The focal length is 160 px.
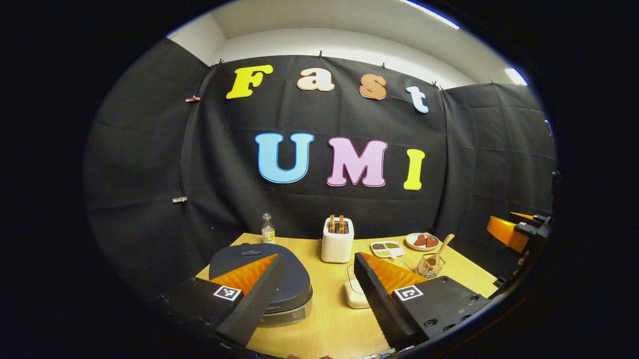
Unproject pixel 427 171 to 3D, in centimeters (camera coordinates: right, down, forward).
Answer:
(73.7, -8.7, 91.1)

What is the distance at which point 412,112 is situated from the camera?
34.24 inches

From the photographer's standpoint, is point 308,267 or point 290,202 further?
point 290,202

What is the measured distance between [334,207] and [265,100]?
0.843 m

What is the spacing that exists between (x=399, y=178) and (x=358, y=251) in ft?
1.809

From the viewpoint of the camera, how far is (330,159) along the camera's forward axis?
34.21 inches

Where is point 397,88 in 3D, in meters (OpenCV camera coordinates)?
(0.553, -0.767, 0.842)

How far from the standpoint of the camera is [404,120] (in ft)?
2.884

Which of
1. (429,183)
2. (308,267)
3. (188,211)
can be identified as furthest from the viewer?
(429,183)

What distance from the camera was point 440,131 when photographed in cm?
88.0

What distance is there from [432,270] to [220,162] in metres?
1.156

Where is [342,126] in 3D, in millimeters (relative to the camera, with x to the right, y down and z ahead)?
(135, -368, 863)

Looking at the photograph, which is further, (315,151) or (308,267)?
(315,151)

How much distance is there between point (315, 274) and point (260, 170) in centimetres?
65.4

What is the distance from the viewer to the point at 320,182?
34.28 inches

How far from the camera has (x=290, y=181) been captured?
85.6 centimetres

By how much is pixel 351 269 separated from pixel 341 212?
40.0 cm

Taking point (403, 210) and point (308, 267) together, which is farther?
point (403, 210)

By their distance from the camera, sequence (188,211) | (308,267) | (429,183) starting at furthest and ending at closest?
(429,183)
(188,211)
(308,267)

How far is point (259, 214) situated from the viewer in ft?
2.756

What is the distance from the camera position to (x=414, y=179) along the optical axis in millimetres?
908

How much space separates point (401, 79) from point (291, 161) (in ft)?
3.520

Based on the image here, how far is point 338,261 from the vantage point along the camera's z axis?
0.574 metres
